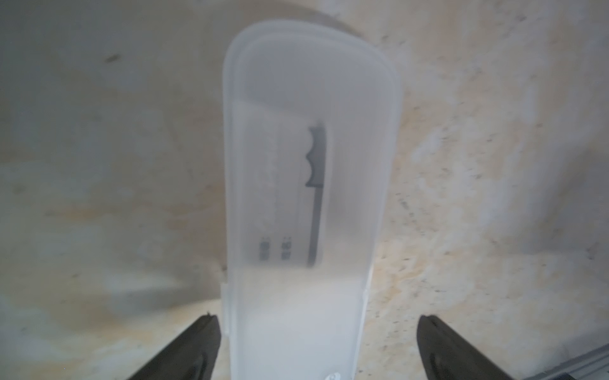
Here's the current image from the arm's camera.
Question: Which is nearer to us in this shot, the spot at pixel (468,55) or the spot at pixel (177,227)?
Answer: the spot at pixel (177,227)

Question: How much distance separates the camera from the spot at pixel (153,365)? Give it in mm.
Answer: 65 millimeters

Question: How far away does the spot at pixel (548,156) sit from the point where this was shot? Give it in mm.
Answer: 161 millimeters

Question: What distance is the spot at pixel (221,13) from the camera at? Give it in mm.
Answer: 75 millimeters

